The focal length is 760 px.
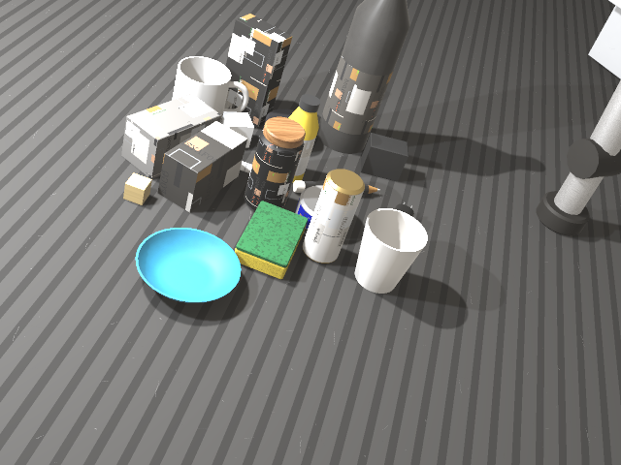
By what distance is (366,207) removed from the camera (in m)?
1.191

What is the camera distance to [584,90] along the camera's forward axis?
1748 mm

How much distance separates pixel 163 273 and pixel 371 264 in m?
0.274

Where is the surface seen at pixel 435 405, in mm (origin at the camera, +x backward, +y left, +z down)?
(-927, -152, 212)

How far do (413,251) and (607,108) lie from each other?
428 millimetres

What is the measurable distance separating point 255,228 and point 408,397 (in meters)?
0.307

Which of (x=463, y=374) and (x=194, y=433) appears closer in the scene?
(x=194, y=433)

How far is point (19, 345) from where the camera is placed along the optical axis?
2.735 feet

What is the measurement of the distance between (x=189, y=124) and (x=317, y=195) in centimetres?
21.5

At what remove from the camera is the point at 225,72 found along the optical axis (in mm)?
1223

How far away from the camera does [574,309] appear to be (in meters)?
1.138

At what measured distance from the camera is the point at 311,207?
3.599 feet

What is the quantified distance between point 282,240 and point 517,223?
0.451 metres

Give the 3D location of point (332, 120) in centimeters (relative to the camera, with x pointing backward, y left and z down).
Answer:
(-126.2, -3.6, -18.7)

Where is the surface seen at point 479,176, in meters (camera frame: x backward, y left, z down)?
(-1.348, -0.301, -0.099)

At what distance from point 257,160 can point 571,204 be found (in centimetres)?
54.4

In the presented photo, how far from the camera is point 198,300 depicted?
915 mm

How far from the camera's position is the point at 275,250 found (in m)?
1.017

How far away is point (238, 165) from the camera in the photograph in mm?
1139
